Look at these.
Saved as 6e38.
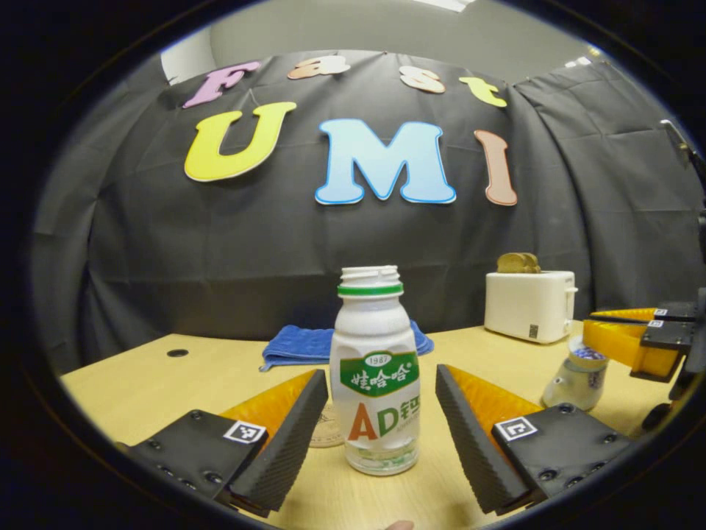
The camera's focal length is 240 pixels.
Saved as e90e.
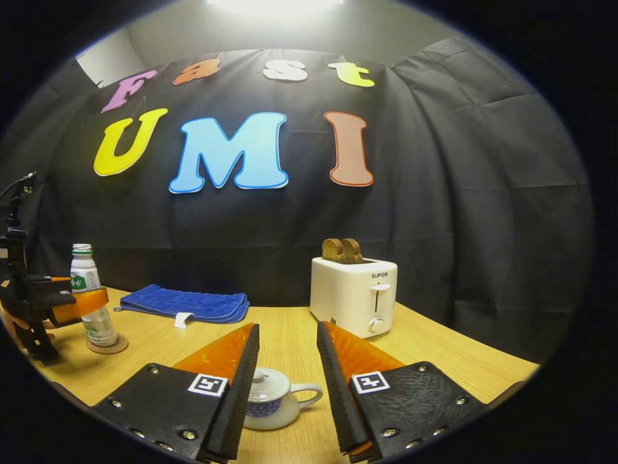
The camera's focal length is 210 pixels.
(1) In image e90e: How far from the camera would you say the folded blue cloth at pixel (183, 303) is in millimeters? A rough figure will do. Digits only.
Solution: 430
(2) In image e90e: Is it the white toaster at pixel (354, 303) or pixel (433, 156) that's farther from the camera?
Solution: pixel (433, 156)
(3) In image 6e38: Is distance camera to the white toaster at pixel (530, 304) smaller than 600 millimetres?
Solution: yes
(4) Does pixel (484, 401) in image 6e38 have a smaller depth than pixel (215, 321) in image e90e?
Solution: yes
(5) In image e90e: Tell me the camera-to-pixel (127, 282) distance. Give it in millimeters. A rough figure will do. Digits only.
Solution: 459
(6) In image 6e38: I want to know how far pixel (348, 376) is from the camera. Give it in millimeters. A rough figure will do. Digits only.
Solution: 121
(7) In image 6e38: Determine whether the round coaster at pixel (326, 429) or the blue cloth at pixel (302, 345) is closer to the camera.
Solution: round coaster
